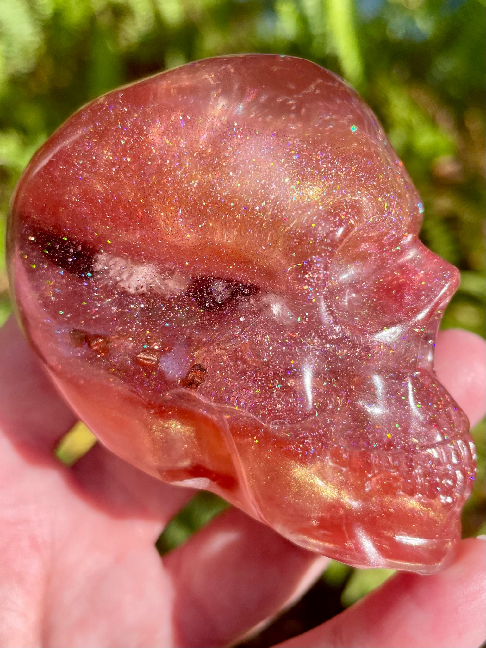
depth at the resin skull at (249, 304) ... 0.109 m
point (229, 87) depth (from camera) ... 0.107 m
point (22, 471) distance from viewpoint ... 0.123 m
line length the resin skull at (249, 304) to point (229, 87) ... 0.032 m
